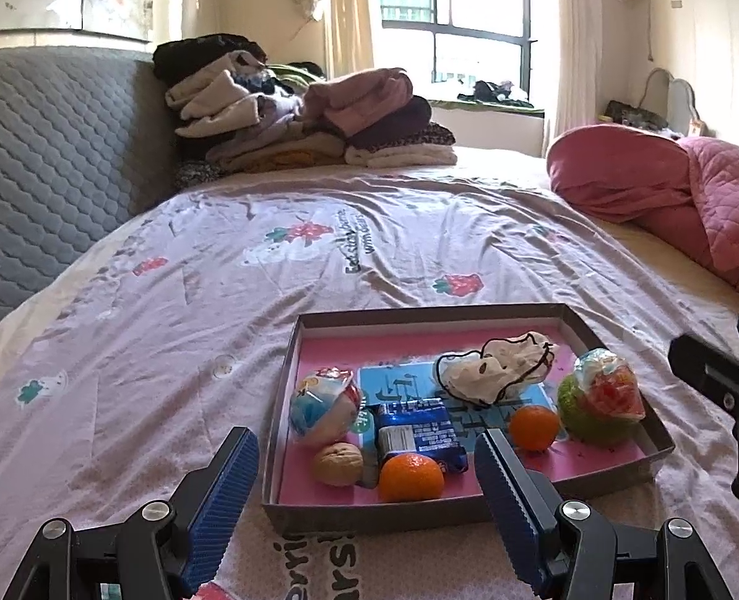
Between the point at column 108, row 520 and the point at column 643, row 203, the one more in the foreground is the point at column 108, row 520.
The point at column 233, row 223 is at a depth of 27.5 inches.
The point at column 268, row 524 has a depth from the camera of 8.5 inches.
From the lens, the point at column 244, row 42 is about 45.5 inches away.
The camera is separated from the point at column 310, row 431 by 9.6 inches.
